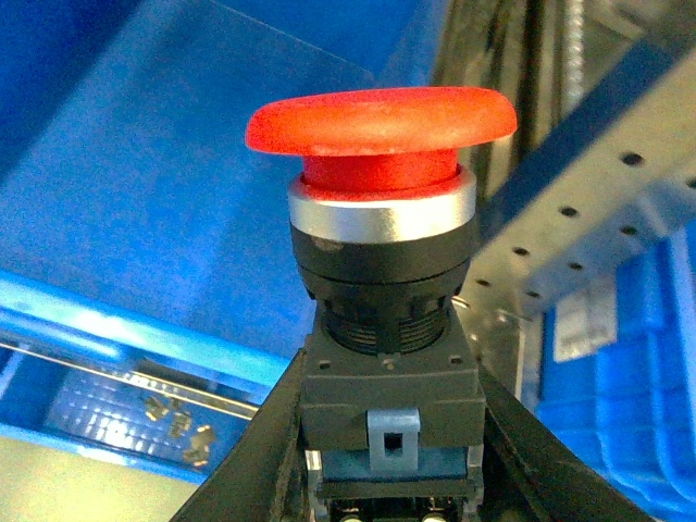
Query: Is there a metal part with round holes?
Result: Yes
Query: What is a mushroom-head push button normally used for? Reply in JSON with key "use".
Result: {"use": "stopping a machine in an emergency"}
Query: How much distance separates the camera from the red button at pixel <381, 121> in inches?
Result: About 2 in
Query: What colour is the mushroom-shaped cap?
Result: Red
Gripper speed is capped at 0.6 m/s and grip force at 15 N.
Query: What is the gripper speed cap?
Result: 0.6 m/s
